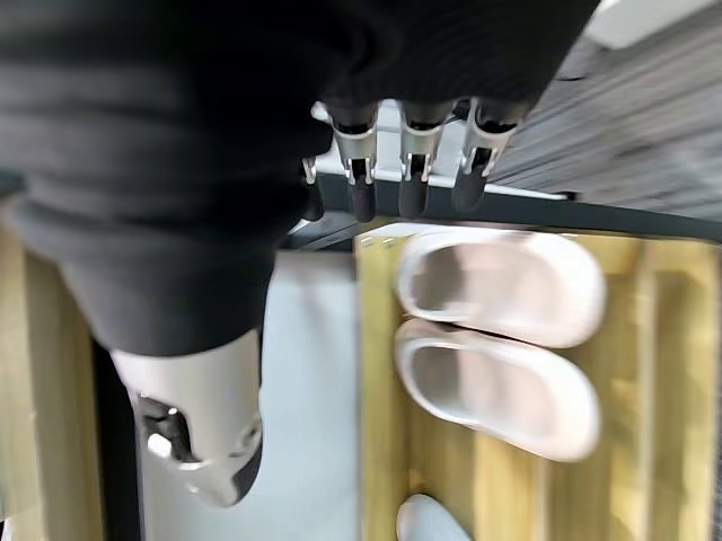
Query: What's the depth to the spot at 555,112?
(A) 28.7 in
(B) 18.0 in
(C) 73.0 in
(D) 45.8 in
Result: A
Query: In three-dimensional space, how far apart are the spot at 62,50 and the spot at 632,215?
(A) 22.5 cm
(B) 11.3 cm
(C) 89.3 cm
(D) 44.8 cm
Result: D
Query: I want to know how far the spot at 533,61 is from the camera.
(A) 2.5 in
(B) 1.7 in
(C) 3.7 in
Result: A
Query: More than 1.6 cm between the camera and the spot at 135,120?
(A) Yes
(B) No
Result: A
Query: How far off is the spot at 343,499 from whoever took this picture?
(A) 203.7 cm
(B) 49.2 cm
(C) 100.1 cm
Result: B
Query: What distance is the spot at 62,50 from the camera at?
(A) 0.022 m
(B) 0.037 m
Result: B
